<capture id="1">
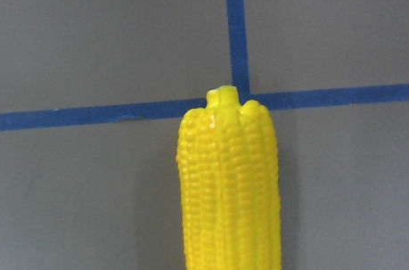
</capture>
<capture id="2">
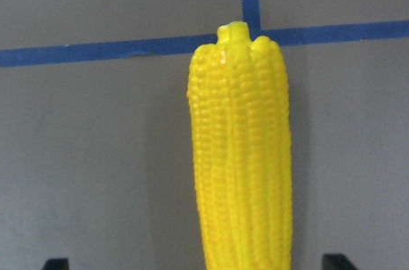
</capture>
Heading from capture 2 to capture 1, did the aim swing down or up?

Up

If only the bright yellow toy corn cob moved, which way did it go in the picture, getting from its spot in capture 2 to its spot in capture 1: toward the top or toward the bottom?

Toward the bottom

